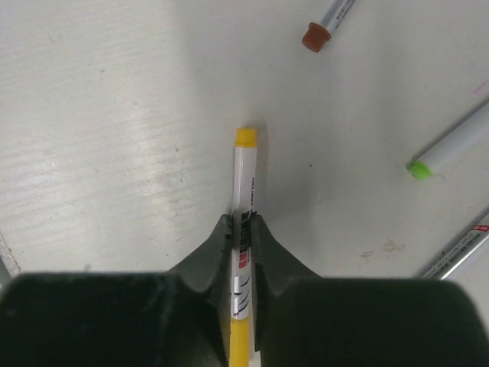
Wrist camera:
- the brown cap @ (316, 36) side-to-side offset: 3.0 centimetres to the right.
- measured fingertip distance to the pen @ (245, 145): 4.0 centimetres.
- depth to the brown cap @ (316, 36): 11.9 centimetres.
